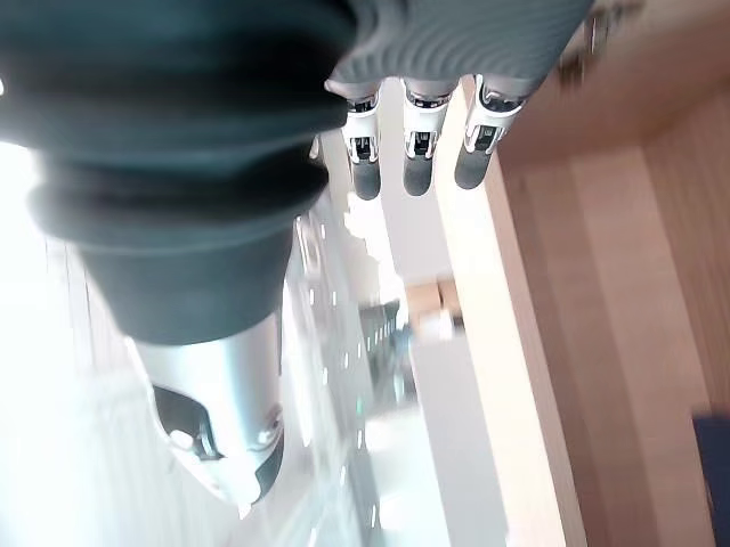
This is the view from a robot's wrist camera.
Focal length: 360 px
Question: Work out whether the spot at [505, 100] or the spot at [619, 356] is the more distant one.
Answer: the spot at [619, 356]

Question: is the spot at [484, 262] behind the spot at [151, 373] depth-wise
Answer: yes

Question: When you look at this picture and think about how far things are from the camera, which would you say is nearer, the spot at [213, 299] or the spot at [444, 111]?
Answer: the spot at [213, 299]

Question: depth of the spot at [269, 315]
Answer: 7.2 cm

